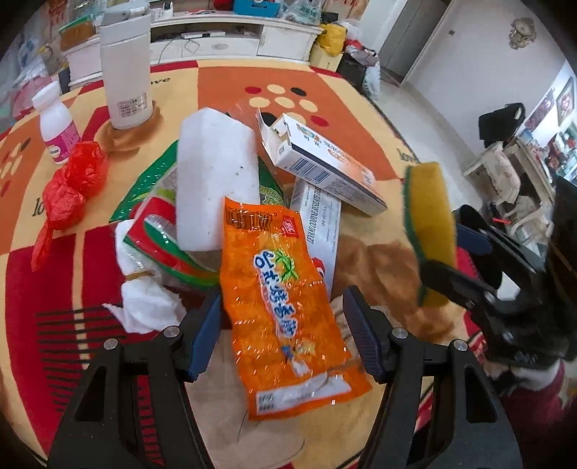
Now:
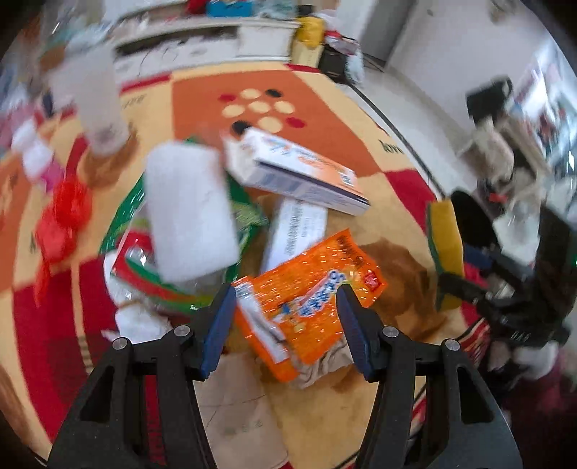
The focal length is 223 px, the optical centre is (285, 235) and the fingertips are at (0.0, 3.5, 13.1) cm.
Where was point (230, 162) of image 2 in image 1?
[263, 143]
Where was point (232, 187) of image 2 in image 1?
[260, 168]
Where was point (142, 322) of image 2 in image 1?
[151, 296]
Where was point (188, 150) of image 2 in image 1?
[227, 120]
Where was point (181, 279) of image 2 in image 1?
[203, 249]
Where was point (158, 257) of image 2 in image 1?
[181, 224]
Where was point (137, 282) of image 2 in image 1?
[152, 250]
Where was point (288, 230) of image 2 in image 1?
[309, 217]
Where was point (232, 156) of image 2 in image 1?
[264, 138]
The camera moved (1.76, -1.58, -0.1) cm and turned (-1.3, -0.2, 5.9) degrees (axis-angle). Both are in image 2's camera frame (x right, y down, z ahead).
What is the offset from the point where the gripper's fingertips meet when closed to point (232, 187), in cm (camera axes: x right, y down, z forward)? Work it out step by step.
In image 1: (260, 168)
Lens distortion: small
With the camera's turn undone = (260, 168) rotated by (1.3, 0.2, -5.9) degrees = (254, 165)
Parallax in x = 254 - 232 = 22 px
Pixels from centre = 254 - 285 = -31 px
Depth = (focal length * move right - pixels from centre * move ahead) / parallax = (223 * 1.76 - (-31) * (-0.1)) / 22 = (392.48 - 3.1) / 22 = 389.38 / 22 = 17.7 cm
Right of the camera ~ -4.4 cm
Down from the camera ~ -4.0 cm
Offset = (right, down, depth) - fingertips = (-4.4, -4.0, 17.7) - (0.0, 3.5, 13.1) = (-4.4, -7.5, 4.6) cm
Between the fingers? no
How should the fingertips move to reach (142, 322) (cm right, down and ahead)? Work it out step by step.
In image 1: (151, 296)
Lens distortion: too large to triangulate
Depth by eye ~ 11.6 cm
Right of the camera ~ -9.4 cm
Down from the camera ~ 5.7 cm
Offset = (right, down, depth) - fingertips = (-9.4, 5.7, 11.6) - (0.0, 3.5, 13.1) = (-9.4, 2.2, -1.5) cm
Between the fingers? no
